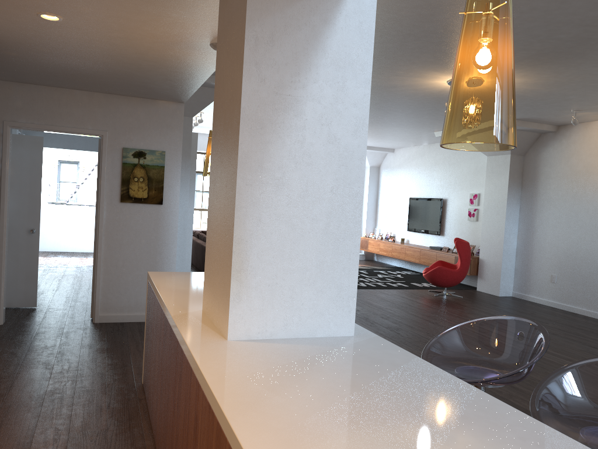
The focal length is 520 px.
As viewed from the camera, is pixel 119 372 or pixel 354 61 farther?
pixel 119 372

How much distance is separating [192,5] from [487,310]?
21.6ft

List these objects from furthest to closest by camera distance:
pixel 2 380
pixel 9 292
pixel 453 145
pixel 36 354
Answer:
pixel 9 292
pixel 36 354
pixel 2 380
pixel 453 145

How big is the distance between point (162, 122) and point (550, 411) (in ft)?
16.5

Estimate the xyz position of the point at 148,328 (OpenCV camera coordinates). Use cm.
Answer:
(-108, 75, 371)

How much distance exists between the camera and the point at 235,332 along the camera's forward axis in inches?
87.0

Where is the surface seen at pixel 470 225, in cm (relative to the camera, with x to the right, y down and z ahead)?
(350, 3, 1056)

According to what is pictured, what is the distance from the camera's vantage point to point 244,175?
218cm

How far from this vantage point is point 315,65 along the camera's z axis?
2.26 m

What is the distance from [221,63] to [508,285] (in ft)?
26.9

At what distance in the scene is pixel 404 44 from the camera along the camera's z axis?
4821 millimetres

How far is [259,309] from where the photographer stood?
7.35 feet

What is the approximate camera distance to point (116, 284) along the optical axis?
576 cm

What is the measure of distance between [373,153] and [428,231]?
2.96 metres

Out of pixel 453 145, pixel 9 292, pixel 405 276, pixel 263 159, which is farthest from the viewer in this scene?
pixel 405 276

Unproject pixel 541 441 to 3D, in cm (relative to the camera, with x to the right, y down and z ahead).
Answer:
(66, 59, 141)

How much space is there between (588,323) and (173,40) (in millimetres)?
6881

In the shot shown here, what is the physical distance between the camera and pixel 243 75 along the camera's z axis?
2.15 meters

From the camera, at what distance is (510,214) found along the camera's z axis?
927cm

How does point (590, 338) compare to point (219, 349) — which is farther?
point (590, 338)

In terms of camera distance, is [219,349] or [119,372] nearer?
[219,349]

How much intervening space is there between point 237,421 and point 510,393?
11.6 ft

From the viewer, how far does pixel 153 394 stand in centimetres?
323
